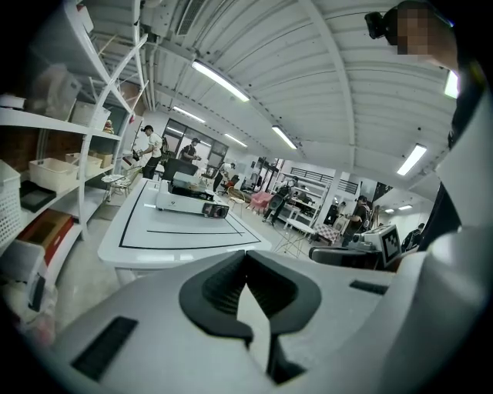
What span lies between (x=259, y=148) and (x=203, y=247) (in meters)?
5.051

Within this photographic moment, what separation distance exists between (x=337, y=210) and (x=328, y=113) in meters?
4.196

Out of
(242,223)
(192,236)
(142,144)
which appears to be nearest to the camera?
(192,236)

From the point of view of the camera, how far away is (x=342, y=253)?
0.507 ft

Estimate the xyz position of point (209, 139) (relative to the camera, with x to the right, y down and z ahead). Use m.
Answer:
(-1.532, -2.341, 4.477)

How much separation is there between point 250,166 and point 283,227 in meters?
2.763

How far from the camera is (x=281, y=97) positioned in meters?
1.840

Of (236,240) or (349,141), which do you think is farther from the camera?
(349,141)

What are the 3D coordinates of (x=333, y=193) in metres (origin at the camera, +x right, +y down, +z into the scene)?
(2.946, -0.094, 3.367)

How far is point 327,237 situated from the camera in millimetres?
2547

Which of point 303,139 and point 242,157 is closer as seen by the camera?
point 303,139

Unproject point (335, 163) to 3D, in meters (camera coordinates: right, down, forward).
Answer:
(3.069, -1.112, 3.392)

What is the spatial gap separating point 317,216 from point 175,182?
4218mm

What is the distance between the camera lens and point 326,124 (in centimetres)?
205.8

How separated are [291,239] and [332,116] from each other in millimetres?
2907

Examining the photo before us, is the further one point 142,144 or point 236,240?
point 142,144

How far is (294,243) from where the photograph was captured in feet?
8.448

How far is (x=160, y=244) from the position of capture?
9.99 inches

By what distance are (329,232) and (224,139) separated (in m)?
4.995

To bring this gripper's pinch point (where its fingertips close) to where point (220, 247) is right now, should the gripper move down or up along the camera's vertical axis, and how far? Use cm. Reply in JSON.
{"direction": "down", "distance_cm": 11.7}

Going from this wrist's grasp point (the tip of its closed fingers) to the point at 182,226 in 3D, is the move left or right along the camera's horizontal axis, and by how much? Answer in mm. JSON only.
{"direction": "left", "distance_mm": 234}

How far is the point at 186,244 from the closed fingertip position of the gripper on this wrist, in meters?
0.279

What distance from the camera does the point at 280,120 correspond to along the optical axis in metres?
2.683

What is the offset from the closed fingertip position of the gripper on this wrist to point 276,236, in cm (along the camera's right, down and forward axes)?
(72.2, 92.2, 257.1)

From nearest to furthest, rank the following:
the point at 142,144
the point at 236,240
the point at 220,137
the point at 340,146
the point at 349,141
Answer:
the point at 236,240 → the point at 349,141 → the point at 340,146 → the point at 142,144 → the point at 220,137

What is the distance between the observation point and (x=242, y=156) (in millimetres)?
4872

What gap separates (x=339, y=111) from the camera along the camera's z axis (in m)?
1.490
